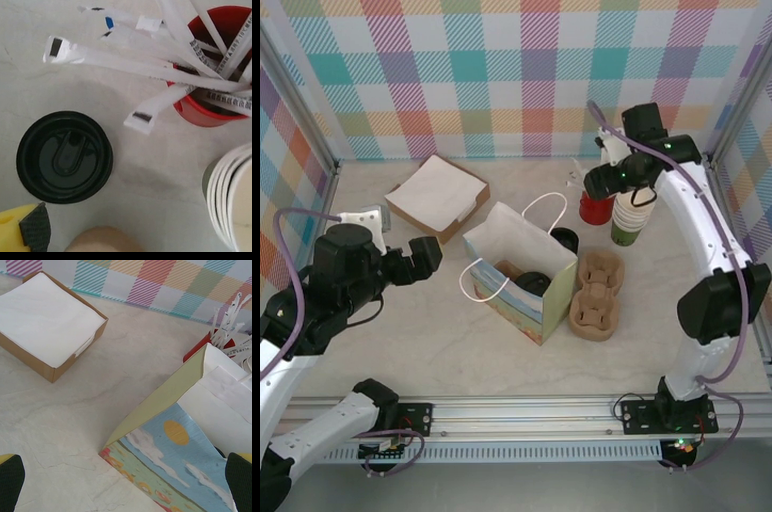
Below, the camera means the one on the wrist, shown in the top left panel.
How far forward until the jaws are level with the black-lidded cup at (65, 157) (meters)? 0.176 meters
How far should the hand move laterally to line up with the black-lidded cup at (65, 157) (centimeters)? 9.1 centimeters to the left
